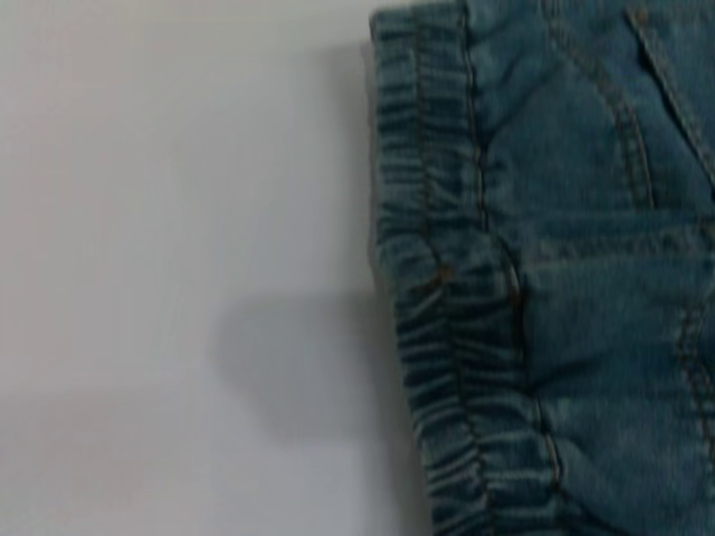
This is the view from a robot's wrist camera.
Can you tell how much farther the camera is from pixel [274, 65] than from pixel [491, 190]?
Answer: 40 mm
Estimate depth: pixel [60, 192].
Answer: 261 mm
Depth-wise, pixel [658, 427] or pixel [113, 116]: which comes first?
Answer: Pixel [658, 427]
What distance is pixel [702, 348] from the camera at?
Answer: 231 mm
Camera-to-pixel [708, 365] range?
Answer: 229 mm
